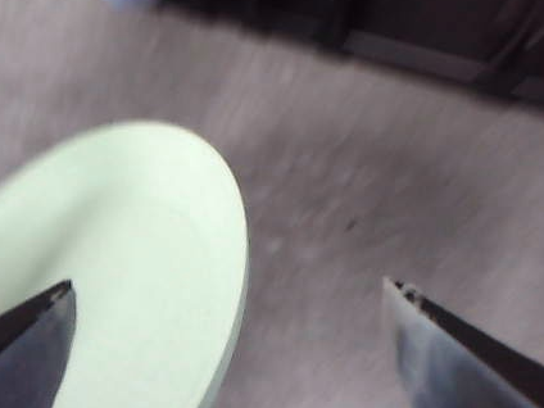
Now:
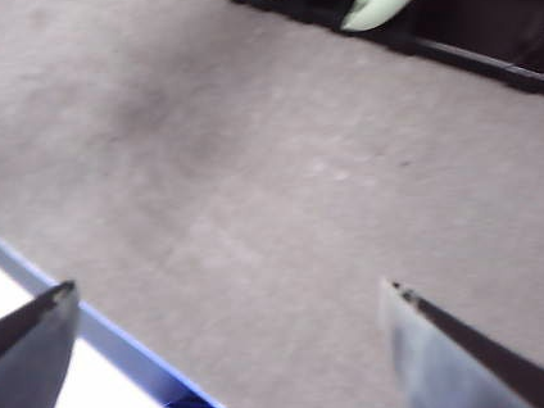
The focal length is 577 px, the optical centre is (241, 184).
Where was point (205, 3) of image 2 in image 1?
[86, 5]
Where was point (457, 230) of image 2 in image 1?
hidden
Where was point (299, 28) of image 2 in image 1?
[204, 34]
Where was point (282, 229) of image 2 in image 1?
hidden
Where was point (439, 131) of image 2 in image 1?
[391, 173]
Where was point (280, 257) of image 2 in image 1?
hidden
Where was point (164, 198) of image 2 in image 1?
hidden
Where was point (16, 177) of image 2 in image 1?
out of view
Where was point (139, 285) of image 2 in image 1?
out of view
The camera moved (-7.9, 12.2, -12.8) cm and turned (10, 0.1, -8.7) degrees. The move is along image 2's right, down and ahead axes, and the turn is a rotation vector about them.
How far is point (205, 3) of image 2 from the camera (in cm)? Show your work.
In image 1: (86, 5)
Lens distortion: small
Corrected for the turn = (86, 5) rotated by (-10, -0.1, 8.7) degrees = (111, 90)
Disparity in x = 111 - 205 = -94 px
Pixels from centre = 111 - 241 = -130 px
Depth = (focal length · move right - pixels from centre · move ahead) / disparity = (577 · (-7.9) - (-130) · (-12.8)) / (-94) = (-4558.3 - 1664) / (-94) = -6222.3 / (-94) = 66.2 cm
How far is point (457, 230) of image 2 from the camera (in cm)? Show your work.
In image 1: hidden, so can't triangulate
Estimated depth ≈ 46.6 cm
